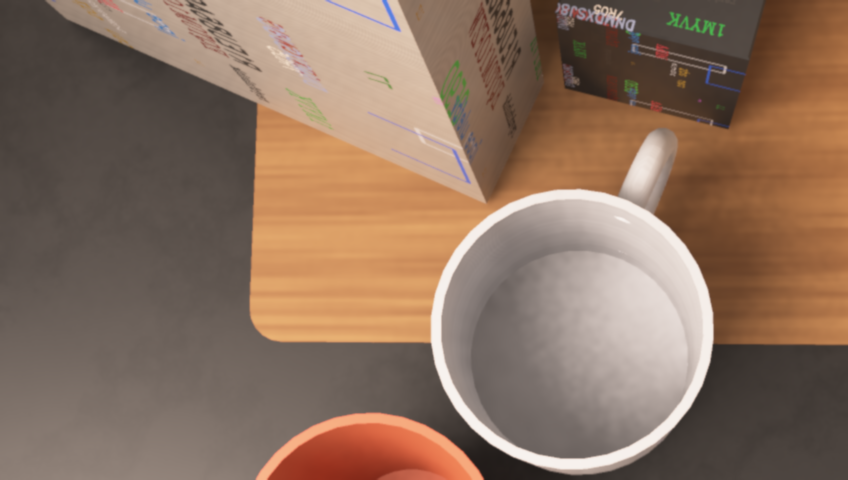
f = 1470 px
[request] Measure the straight-line distance from the surface at (360, 94) to the mug at (576, 323). [cm]
[reply] 14.0
[request] What's the camera depth reading for the surface at (375, 74)? [cm]
[reply] 43.3
[request] camera to the surface at (360, 94) distance pls
[cm]
[reply] 47.4
[request] Could you estimate how far the mug at (576, 323) is from the camera? [cm]
[reply] 55.9
[request] Compute the depth of the surface at (482, 270) in camera coordinates. [cm]
[reply] 51.4
[request] Next, the distance between the surface at (663, 288) and the surface at (375, 74). [cm]
[reply] 17.2
